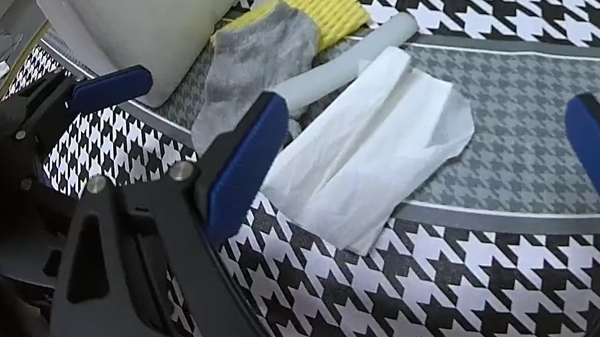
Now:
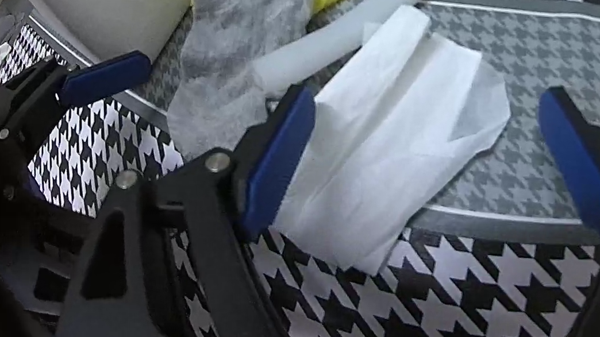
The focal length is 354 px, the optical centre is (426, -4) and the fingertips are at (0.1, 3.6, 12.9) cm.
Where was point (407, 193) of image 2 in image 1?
[390, 188]
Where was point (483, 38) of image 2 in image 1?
[454, 72]
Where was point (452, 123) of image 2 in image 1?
[427, 137]
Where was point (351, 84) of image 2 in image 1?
[347, 106]
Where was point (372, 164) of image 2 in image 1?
[364, 166]
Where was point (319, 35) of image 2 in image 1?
[321, 69]
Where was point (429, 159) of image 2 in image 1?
[409, 162]
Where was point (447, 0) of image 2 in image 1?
[426, 42]
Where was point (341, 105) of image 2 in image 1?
[340, 122]
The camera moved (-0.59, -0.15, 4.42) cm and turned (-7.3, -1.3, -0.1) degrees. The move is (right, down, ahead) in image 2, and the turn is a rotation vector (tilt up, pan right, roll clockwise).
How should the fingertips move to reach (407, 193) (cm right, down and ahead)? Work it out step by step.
In image 1: (390, 188)
Lens distortion: large, but it has little effect on this depth
With the camera's turn undone = (390, 188) rotated by (7.3, 1.3, 0.1) degrees = (400, 133)
Parallax in y = 133 − 193 = -60 px
Pixels from centre = 133 − (-4) = 137 px
Depth = (focal length × move down − pixels from centre × move ahead) / parallax = (354 × (-0.15) − 137 × 4.42) / (-60) = (-53.1 − 605.54) / (-60) = -658.64 / (-60) = 11.0 cm
Right of the camera ≈ -0.7 cm
Down from the camera ≈ 6.9 cm
From the fingertips = (right, down, depth) − fingertips = (-0.7, 6.9, 11.0) − (0.1, 3.6, 12.9) = (-0.8, 3.3, -1.9) cm
Would the fingertips close on that exact spot? no
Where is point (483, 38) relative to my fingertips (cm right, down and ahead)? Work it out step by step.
In image 1: (454, 72)
Lens distortion: small
With the camera's turn undone = (454, 72) rotated by (7.3, 1.3, 0.1) degrees = (461, 26)
Parallax in x = 461 − 483 = -22 px
Pixels from centre = 461 − 426 = 35 px
Depth = (focal length × move right − pixels from centre × move ahead) / parallax = (354 × (-0.59) − 35 × 4.42) / (-22) = (-208.86 − 154.7) / (-22) = -363.56 / (-22) = 16.5 cm
Right of the camera = (x − centre x) × depth / focal length = (483 − 426) × 16.5 / 354 = 2.7 cm
Down from the camera = (y − centre y) × depth / focal length = (38 − (-4)) × 16.5 / 354 = 2.0 cm
From the fingertips = (right, down, depth) − fingertips = (2.7, 2.0, 16.5) − (0.1, 3.6, 12.9) = (2.6, -1.6, 3.6) cm
Would the fingertips close on that exact spot? no
